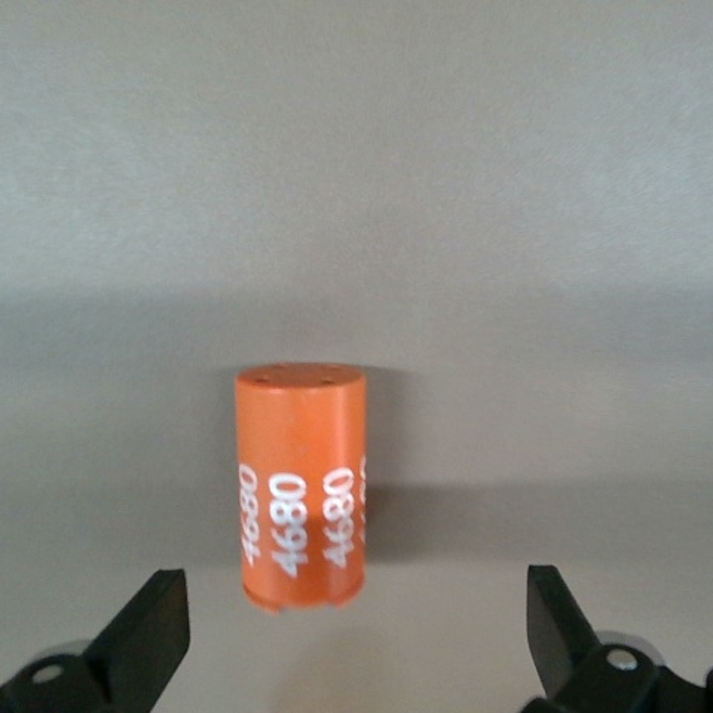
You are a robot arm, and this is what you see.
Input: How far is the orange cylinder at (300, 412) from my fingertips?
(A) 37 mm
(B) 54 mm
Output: (B) 54 mm
